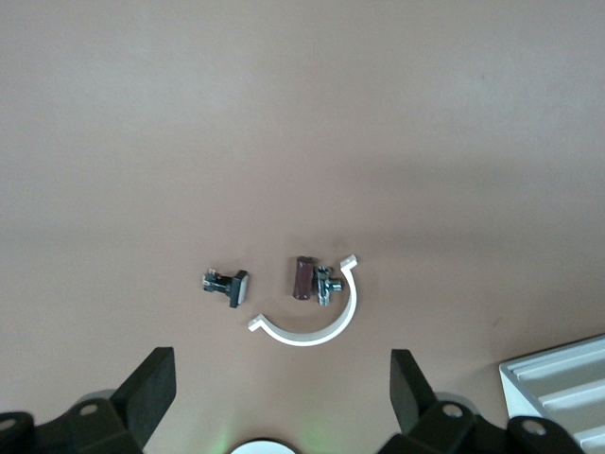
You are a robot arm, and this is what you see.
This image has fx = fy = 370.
[request] What's the distance from my viewpoint to the point at 557,233?
[reply] In camera coordinates, the point at 557,233 has a depth of 22.0 in.
[request] What's the distance from my viewpoint to the point at 209,200?
[reply] In camera coordinates, the point at 209,200 has a depth of 20.8 in.
[request] What's the distance from my viewpoint to the point at 55,385?
[reply] In camera coordinates, the point at 55,385 has a depth of 24.2 in.
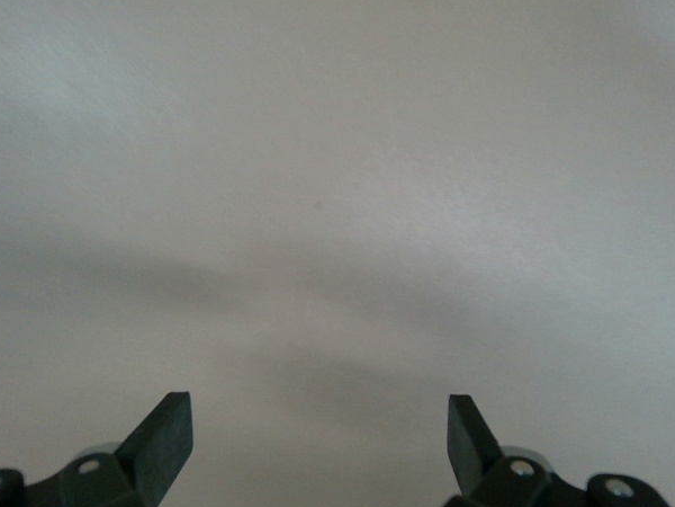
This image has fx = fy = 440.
[request] What's the distance from my viewpoint to the point at 404,64?
[reply] In camera coordinates, the point at 404,64 has a depth of 10.5 in.
[request] What's the distance from my viewpoint to the point at 230,51?
[reply] In camera coordinates, the point at 230,51 has a depth of 9.7 in.
[request] What's the distance from my viewpoint to the point at 595,23?
[reply] In camera coordinates, the point at 595,23 has a depth of 11.2 in.
